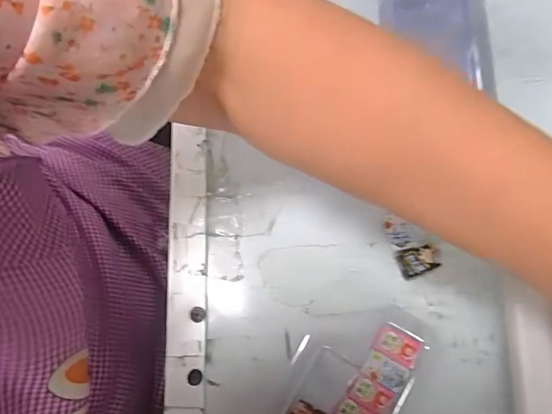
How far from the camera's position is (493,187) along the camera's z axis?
0.16 m

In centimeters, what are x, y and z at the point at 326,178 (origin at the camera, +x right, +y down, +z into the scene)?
(2.4, -1.2, 20.8)

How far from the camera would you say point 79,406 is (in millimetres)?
228

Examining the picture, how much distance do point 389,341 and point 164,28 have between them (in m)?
0.21

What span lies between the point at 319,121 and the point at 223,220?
0.14 m

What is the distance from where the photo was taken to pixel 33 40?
0.16m

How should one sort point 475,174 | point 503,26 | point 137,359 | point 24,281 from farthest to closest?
point 503,26, point 137,359, point 24,281, point 475,174

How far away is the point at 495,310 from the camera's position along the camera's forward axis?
0.28m

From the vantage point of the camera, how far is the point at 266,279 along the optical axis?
0.30 m

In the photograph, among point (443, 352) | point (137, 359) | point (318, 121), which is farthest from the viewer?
point (137, 359)

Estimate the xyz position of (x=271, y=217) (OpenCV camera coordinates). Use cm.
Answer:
(-0.1, 0.8, 30.7)

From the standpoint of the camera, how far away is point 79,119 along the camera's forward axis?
20.1cm

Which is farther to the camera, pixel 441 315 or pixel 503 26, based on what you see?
pixel 503 26

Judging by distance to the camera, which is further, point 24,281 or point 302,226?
point 302,226

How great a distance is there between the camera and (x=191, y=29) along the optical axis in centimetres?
18.6

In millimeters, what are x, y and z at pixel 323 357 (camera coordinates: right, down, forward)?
(31, 97, 279)

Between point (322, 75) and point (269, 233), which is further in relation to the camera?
point (269, 233)

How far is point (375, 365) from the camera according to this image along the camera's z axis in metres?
0.27

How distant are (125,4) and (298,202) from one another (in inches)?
6.73

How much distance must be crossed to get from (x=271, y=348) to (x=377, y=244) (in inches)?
3.83

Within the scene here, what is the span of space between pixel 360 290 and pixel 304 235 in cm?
5.2

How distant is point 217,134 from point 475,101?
0.648ft

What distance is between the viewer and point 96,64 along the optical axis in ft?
0.57
